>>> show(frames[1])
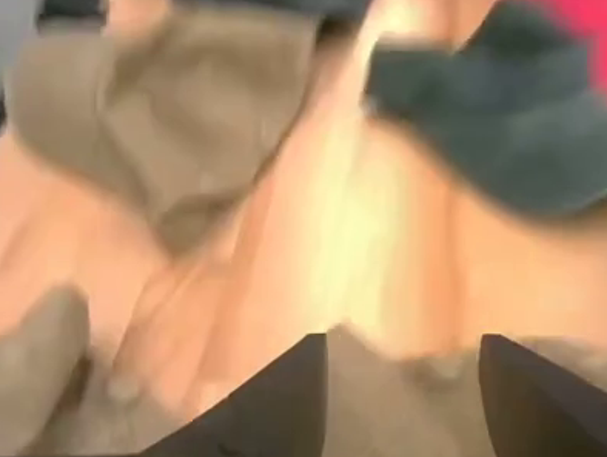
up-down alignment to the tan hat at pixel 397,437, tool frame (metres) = down: 0.099
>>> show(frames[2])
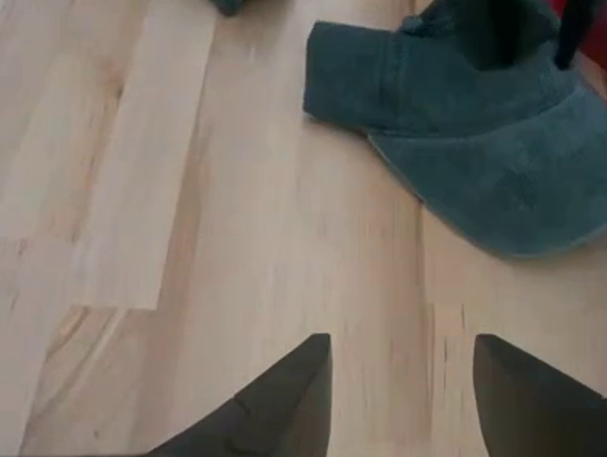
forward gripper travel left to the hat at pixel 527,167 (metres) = 0.181
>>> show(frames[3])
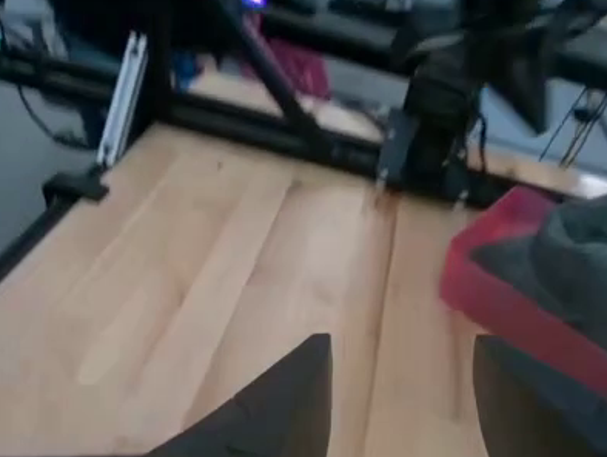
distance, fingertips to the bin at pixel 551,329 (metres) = 0.392
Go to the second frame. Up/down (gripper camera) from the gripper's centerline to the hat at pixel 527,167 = up
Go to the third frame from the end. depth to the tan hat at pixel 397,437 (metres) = 0.233
